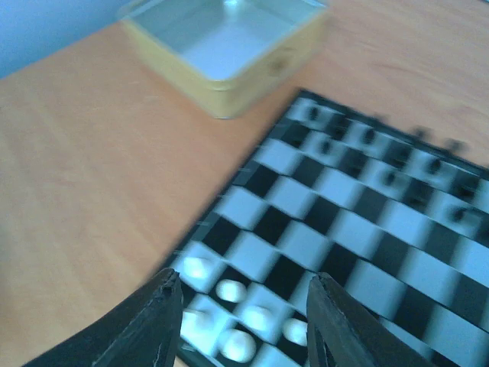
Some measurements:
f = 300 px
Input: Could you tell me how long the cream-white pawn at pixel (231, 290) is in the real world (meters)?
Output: 0.024 m
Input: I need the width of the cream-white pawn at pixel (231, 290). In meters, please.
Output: 0.016 m
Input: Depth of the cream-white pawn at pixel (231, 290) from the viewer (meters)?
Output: 0.235 m
